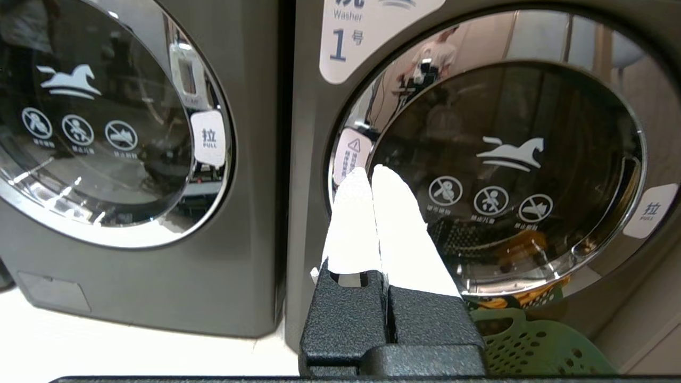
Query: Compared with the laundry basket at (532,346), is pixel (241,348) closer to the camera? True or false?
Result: False
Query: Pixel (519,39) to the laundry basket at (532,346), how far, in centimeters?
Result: Straight line: 61.6 cm.
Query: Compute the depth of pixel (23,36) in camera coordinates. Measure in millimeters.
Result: Close to 521 mm.
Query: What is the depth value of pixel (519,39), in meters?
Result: Estimated at 0.427 m.
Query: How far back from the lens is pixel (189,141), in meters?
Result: Roughly 0.589 m from the viewpoint.
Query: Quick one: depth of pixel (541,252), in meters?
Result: 0.618 m, roughly.
